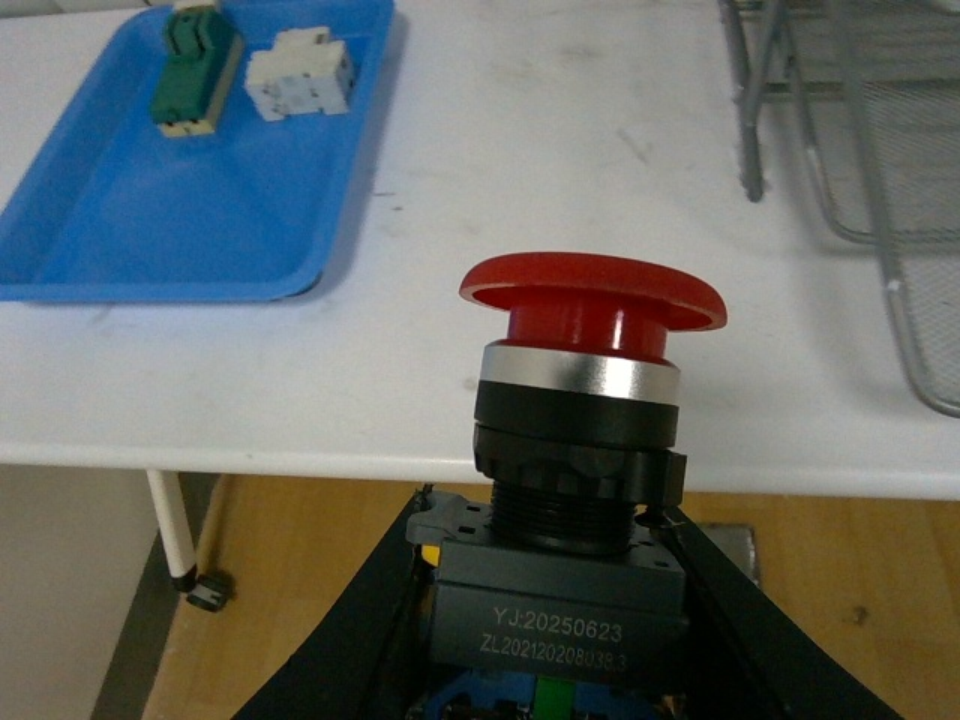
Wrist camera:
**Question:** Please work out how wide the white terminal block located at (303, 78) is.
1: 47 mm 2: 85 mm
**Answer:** 2

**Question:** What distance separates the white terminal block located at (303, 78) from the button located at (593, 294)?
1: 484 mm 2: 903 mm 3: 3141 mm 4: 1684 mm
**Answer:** 1

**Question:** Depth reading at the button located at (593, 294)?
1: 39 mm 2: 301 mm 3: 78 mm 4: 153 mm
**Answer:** 3

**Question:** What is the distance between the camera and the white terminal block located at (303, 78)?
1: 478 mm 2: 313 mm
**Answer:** 1

